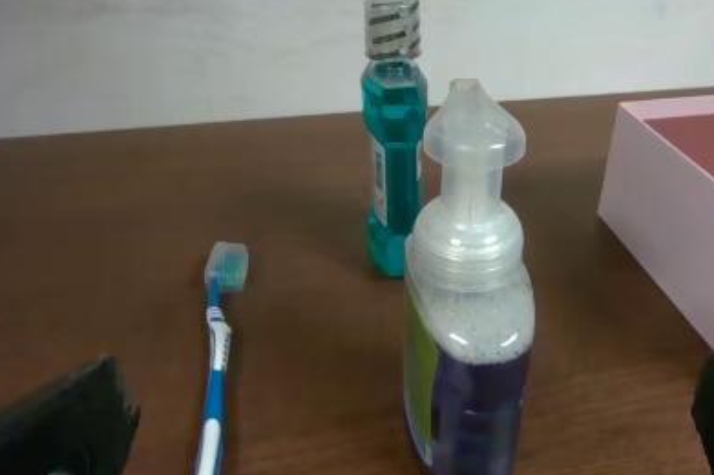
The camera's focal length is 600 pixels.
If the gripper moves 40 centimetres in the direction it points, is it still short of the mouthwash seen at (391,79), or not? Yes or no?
No.
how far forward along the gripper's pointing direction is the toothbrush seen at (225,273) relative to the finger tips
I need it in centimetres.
23.4 centimetres.
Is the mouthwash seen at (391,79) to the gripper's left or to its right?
Left.
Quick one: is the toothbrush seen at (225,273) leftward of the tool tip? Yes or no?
Yes.
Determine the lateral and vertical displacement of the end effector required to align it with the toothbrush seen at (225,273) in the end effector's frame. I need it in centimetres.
Left: 12.1 centimetres, down: 14.6 centimetres.
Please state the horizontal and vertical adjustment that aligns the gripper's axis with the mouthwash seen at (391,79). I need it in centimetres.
Left: 1.6 centimetres, down: 2.8 centimetres.
